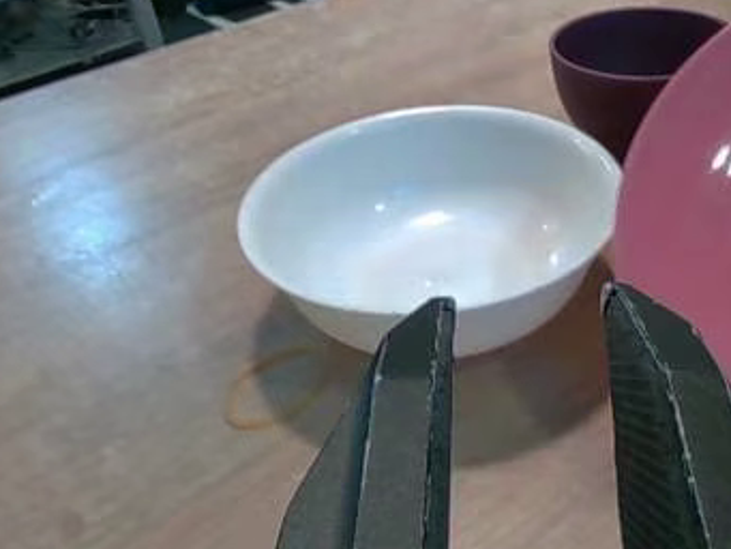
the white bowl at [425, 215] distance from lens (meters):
0.394
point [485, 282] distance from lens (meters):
0.356
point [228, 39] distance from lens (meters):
0.658
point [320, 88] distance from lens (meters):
0.557
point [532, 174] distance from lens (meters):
0.375
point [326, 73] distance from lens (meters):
0.576
